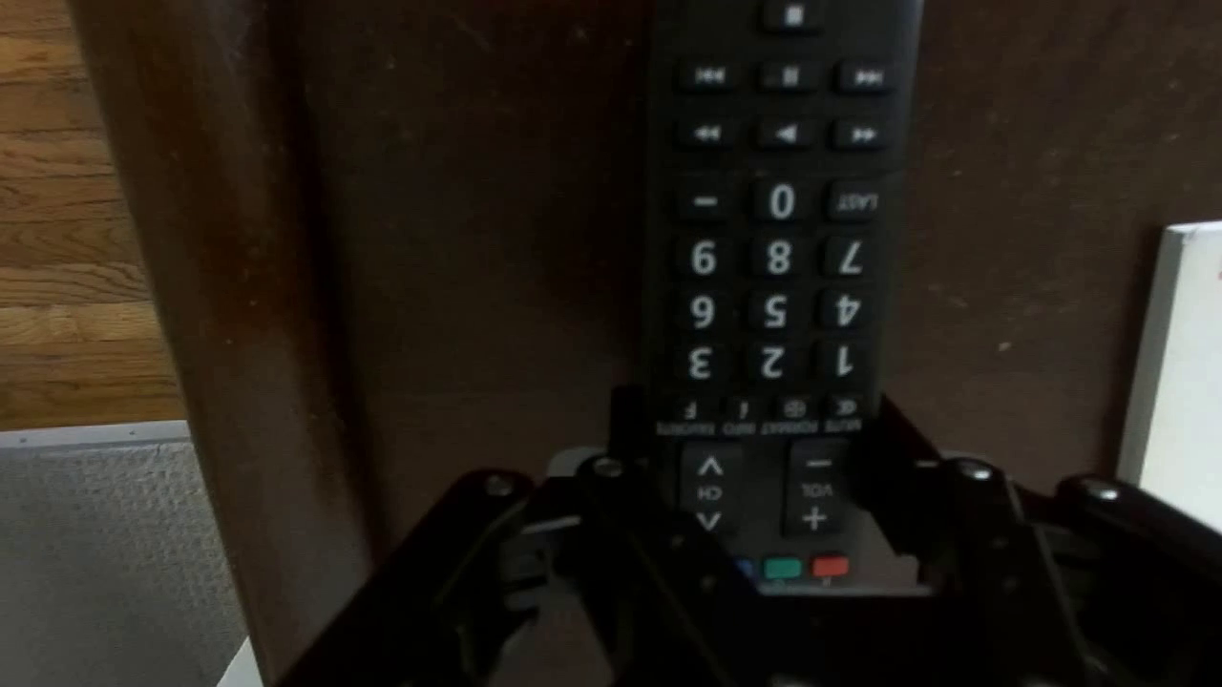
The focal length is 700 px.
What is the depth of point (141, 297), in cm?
90.5
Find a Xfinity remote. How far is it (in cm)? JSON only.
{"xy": [778, 72], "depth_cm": 12.7}
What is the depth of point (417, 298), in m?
0.195
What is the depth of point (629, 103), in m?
0.176
